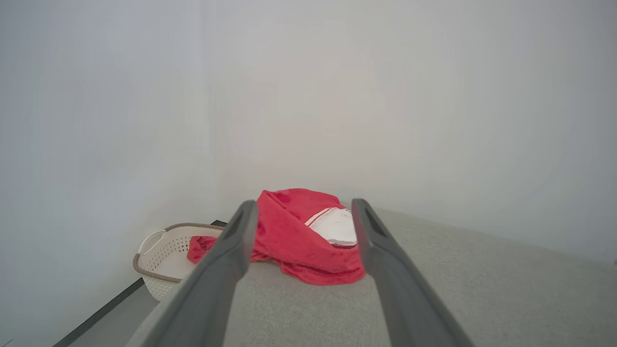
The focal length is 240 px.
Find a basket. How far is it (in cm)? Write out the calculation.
Pixel: (161, 263)
Opposite edges: (143, 278), (201, 224)
Size in the image = √((201 − 143)² + (278 − 224)²) = 79 px
Actual size ≈ 25.3 cm
Depth = focal length × actual size ÷ size in the image = 240 × 25.3 ÷ 79 = 76.9 cm
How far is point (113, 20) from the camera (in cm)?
53.8
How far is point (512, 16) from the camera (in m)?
0.492
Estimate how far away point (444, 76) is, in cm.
57.0
